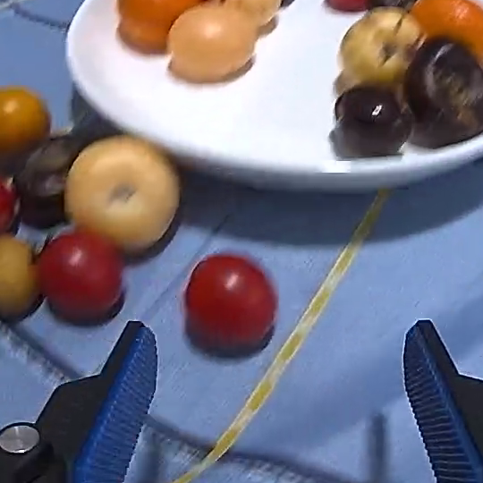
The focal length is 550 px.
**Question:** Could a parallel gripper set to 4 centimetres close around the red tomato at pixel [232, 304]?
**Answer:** Yep.

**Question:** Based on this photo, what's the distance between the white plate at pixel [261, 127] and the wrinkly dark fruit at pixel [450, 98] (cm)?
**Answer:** Approx. 8.5 centimetres.

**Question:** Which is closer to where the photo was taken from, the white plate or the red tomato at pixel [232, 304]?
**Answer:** The red tomato.

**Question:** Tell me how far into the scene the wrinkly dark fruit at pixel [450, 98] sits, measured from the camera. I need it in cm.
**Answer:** Approx. 22.1 centimetres.

